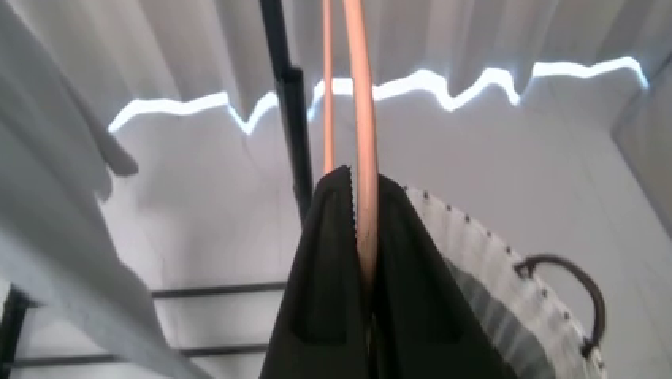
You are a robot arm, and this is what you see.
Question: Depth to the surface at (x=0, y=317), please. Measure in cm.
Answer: 116.8

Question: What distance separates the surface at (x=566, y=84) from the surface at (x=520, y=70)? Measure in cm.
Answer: 16.6

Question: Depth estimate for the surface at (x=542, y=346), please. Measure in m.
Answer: 0.797

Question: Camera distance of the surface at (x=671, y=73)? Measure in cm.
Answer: 121.0

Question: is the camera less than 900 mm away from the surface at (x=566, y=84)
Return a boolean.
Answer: false

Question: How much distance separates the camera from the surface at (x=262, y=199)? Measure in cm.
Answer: 133.2

